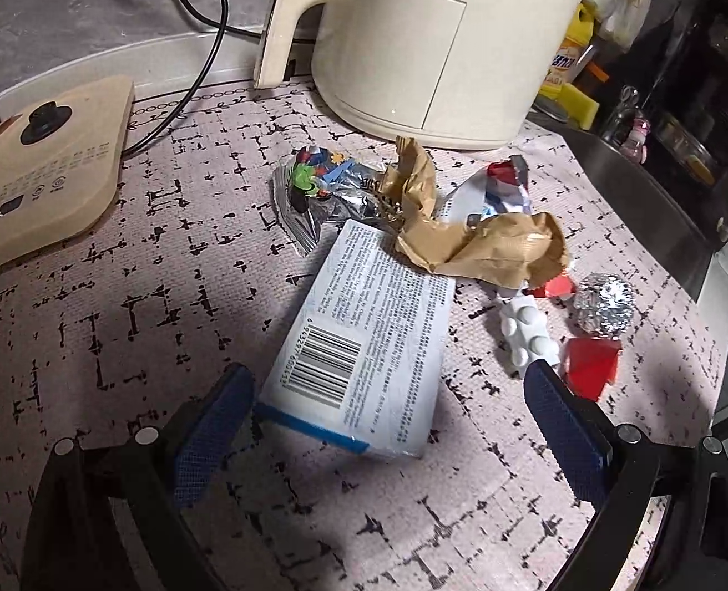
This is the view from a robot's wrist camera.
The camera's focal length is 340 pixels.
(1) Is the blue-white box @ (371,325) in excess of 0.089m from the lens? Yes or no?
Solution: Yes
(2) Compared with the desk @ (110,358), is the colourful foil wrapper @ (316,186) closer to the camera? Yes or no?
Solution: No
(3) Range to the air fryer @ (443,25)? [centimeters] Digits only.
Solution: 17.2
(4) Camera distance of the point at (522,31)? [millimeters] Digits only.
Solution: 176
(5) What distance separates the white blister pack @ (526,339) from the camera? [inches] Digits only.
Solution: 6.2
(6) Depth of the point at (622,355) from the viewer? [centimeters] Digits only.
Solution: 19.1
